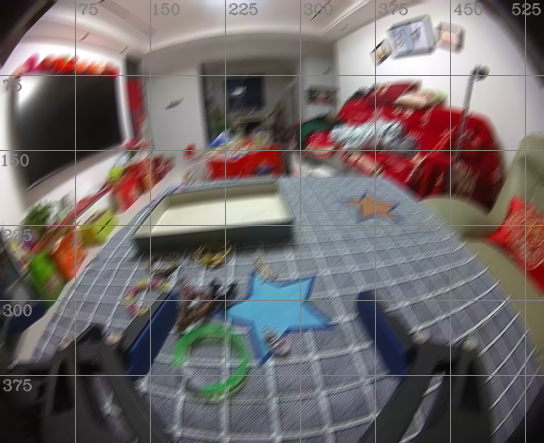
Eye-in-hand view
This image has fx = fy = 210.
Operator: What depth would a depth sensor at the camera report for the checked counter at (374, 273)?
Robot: about 0.27 m
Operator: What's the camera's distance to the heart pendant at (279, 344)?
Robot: about 0.19 m
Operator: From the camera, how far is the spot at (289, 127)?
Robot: about 5.44 m
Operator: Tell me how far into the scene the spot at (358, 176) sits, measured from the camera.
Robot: about 0.60 m
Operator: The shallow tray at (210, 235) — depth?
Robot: about 0.33 m
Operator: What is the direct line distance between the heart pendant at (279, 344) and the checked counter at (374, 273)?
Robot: about 0.17 m
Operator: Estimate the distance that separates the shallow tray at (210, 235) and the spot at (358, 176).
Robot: about 0.50 m
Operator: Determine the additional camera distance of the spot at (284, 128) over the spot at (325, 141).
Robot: about 3.41 m
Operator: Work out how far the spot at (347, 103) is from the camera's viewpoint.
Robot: about 2.49 m
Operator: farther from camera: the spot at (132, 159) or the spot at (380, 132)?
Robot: the spot at (132, 159)
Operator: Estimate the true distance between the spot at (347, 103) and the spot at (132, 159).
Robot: about 3.15 m
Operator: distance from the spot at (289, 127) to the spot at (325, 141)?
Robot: about 3.91 m
